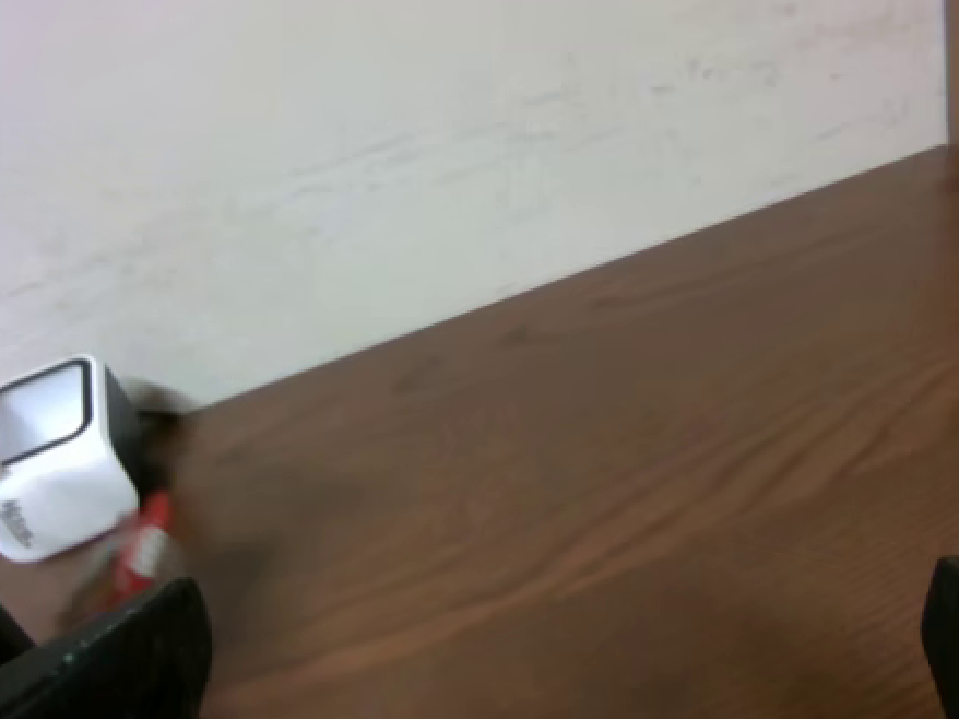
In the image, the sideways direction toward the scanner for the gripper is left.
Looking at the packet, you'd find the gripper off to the right in this shot.
